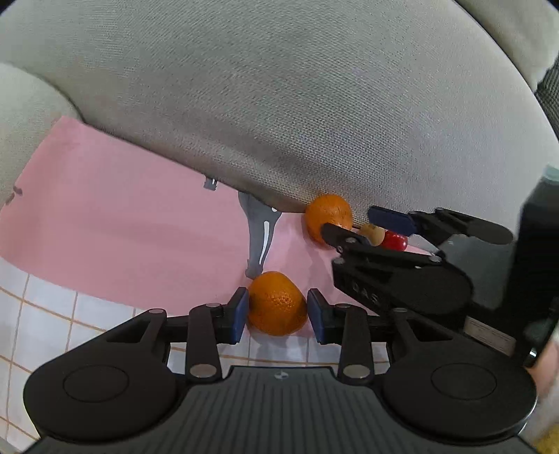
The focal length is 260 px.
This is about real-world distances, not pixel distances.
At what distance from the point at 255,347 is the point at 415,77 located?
0.807 feet

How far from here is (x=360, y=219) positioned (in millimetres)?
268

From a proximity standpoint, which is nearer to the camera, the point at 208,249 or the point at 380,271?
the point at 380,271

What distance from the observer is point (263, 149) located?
0.212m

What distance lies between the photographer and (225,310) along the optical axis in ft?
0.355

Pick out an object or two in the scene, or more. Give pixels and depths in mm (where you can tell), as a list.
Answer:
- grey sofa (280, 98): 184 mm
- small red fruit (396, 241)
- small tan fruit (373, 233)
- pink cloth (115, 217): 158 mm

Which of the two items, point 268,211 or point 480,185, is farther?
point 480,185

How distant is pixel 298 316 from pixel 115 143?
0.206 m

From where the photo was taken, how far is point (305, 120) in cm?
19.7

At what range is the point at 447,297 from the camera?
11.3 centimetres

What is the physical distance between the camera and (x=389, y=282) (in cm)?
13.4

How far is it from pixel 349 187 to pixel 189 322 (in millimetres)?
197

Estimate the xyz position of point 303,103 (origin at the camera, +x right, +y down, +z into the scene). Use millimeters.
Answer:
(16, -101, 187)

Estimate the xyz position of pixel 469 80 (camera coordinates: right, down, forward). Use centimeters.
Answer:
(18.1, -14.8, 17.2)

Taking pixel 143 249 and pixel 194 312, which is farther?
pixel 143 249

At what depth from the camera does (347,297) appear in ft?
0.704

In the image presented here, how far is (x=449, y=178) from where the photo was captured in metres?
0.236

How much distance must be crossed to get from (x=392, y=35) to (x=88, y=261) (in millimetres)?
281
